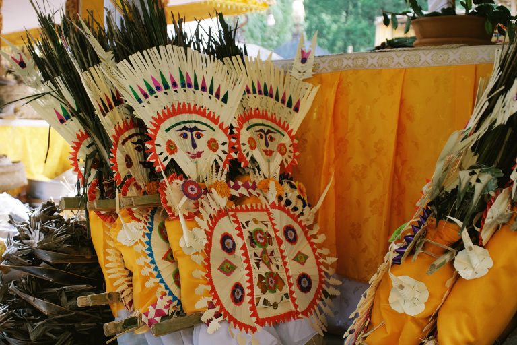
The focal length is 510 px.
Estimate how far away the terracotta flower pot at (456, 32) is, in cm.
184.7
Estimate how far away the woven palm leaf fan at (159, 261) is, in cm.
161.1
